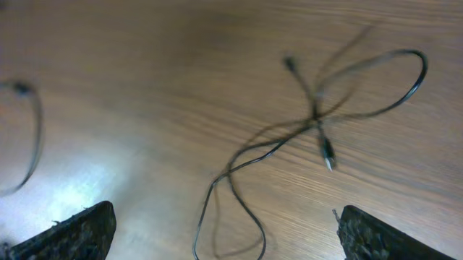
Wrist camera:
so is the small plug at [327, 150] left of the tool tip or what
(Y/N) N
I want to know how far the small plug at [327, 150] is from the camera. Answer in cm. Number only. 27.0
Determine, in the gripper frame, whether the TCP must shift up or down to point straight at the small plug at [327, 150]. down
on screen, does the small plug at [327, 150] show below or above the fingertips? above
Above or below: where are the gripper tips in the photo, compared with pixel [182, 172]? below
